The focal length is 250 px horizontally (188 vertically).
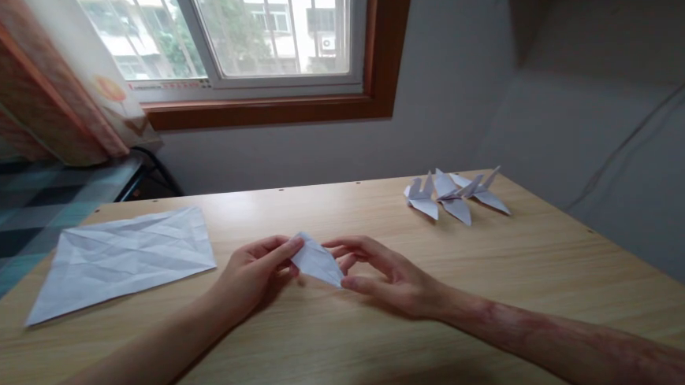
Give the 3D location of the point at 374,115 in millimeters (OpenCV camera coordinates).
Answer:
(137, -428, 1084)

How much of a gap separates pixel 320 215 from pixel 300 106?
2.556 ft

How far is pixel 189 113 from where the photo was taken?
0.95 metres

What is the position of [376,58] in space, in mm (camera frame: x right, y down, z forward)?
(124, -641, 940)

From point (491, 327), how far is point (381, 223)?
0.25 meters

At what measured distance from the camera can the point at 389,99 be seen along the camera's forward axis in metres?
1.05

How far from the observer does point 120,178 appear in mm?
819

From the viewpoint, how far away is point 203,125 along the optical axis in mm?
1011

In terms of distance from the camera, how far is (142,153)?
0.92 m

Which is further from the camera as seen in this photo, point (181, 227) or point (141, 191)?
point (141, 191)

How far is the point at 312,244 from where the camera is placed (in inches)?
11.94

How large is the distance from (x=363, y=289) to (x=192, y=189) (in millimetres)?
1134

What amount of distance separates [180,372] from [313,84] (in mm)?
1148

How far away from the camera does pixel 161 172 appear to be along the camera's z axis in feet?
3.42

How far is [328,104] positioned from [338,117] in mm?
73

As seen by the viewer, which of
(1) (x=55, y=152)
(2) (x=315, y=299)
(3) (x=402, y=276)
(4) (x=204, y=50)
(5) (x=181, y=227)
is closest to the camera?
(3) (x=402, y=276)

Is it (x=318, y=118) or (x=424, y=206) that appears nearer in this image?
(x=424, y=206)

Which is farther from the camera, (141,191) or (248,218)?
(141,191)

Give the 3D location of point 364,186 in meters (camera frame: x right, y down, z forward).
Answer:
(0.052, -0.018, 0.583)

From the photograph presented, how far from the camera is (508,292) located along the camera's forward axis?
1.040ft

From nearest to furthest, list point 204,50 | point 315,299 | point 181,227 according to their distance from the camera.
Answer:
point 315,299
point 181,227
point 204,50

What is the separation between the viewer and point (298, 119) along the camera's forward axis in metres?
1.07

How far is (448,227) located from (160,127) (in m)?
1.07
